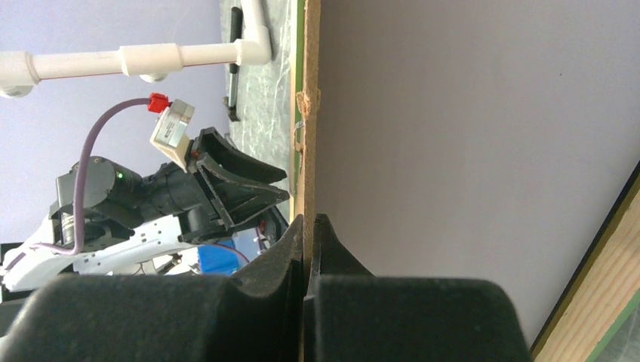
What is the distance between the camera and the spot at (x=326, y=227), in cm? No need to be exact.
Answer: 12 centimeters
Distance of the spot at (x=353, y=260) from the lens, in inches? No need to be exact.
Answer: 4 inches
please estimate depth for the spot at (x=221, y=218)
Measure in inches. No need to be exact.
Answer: 16 inches
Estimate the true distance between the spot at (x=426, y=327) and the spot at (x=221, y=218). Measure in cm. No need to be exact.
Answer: 41 centimeters
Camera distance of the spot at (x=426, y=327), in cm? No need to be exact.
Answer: 3 centimeters
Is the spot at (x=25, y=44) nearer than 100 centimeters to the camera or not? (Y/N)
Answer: Y
